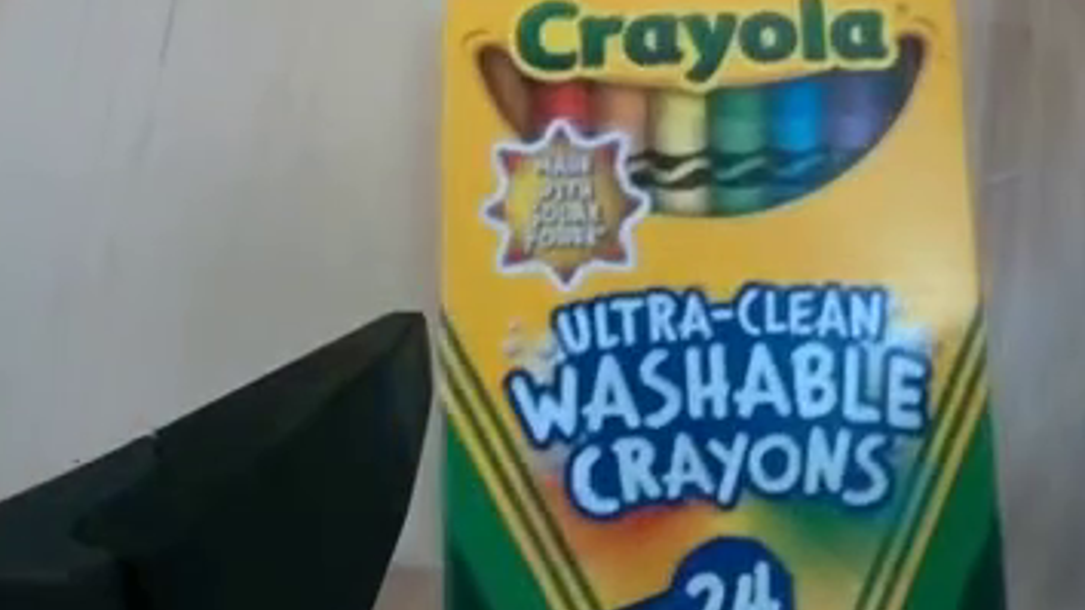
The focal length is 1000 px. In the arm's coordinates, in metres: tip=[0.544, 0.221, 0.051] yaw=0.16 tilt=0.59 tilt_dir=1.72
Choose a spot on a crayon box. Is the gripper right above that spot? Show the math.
Crayon box: at (724, 531)
Going straight down, the gripper lands at: (774, 355)
Error right in the image: about -0.005 m
Error up in the image: about -0.018 m
Image right, in the arm's axes = (cos(yaw), sin(yaw)) = (cos(0.16), sin(0.16)) = (0.987, 0.159)
Image up, in the arm's axes = (-sin(yaw), cos(yaw)) = (-0.159, 0.987)
Move = error right * image right + error up * image up = -0.005 * (0.987, 0.159) + (-0.018) * (-0.159, 0.987) = (-0.002, -0.019) m
New position = tip + move = (0.544, 0.221) + (-0.002, -0.019) = (0.542, 0.202) m
Distance to move = sqrt((-0.002)^2 + (-0.019)^2) = 0.019 m
Lined up (within 0.02 m)? 0.019 < 0.02, so yes
